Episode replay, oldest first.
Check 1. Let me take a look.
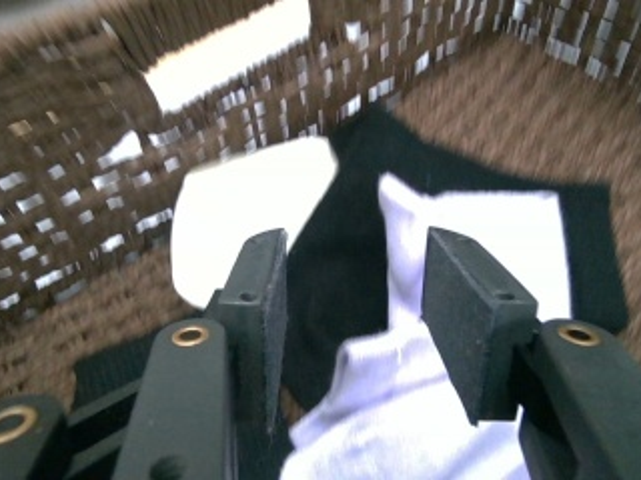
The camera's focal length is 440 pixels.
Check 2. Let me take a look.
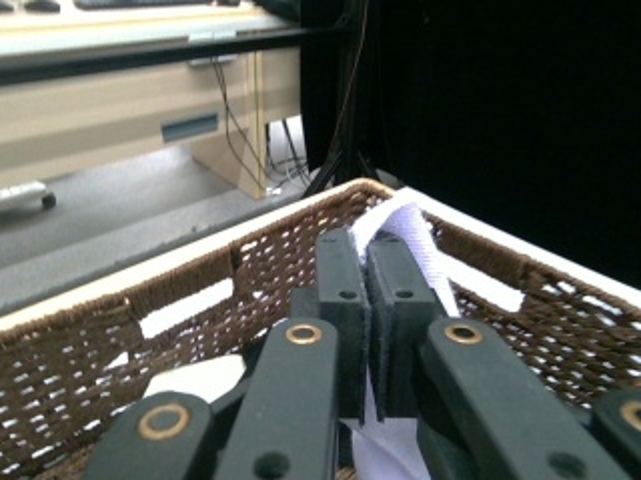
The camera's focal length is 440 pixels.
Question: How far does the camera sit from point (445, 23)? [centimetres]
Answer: 133.7

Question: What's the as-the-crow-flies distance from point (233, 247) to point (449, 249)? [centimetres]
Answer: 17.4

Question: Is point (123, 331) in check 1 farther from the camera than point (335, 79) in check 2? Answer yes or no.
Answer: no

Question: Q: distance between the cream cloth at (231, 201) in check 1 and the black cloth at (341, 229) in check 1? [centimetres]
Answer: 5.5

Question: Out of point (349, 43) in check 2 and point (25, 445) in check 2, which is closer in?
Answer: point (25, 445) in check 2

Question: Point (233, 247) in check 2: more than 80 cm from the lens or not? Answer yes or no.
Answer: no

